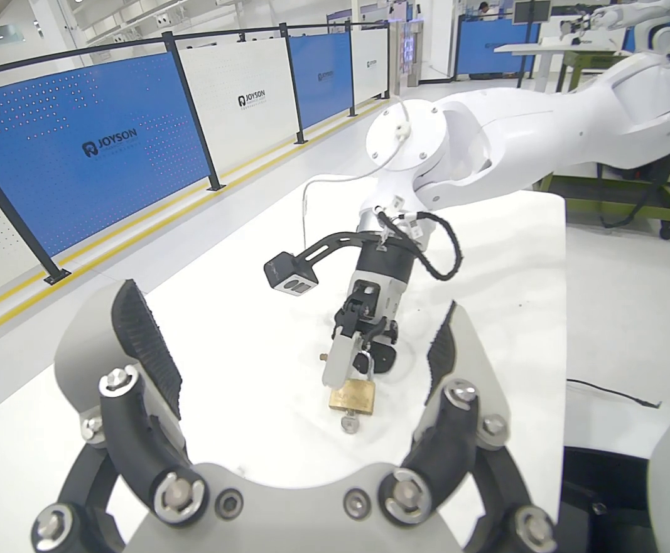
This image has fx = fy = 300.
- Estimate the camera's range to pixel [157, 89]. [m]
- 2.02 m
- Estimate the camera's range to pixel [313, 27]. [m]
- 3.54 m
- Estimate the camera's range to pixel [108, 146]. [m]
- 1.83 m
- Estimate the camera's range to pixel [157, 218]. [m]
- 2.25 m
